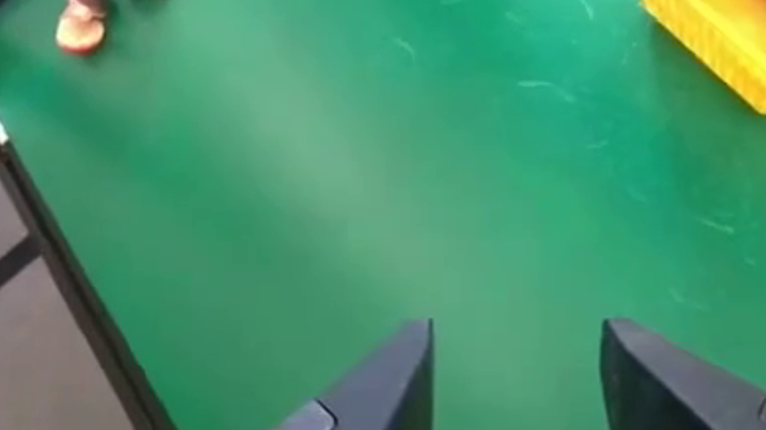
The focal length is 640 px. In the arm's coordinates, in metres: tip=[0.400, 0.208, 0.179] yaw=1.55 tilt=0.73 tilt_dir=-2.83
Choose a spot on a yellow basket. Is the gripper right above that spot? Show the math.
Yellow basket: at (733, 40)
Spot straight below the gripper: (617, 417)
Gap right in the picture ≈ 0.061 m
Gap up in the picture ≈ 0.145 m
Picture right, in the arm's axes = (cos(yaw), sin(yaw)) = (cos(1.55), sin(1.55)) = (0.021, 1.000)
Picture up, in the arm's axes = (-sin(yaw), cos(yaw)) = (-1.000, 0.021)
Move = gap right × picture right + gap up × picture up = 0.061 × (0.021, 1.000) + 0.145 × (-1.000, 0.021) = (-0.144, 0.064) m
New position = tip + move = (0.400, 0.208) + (-0.144, 0.064) = (0.256, 0.272) m
Distance to move = √((-0.144)² + 0.064²) = 0.158 m
Lined up (within 0.02 m)? 0.158 ≥ 0.02, so no
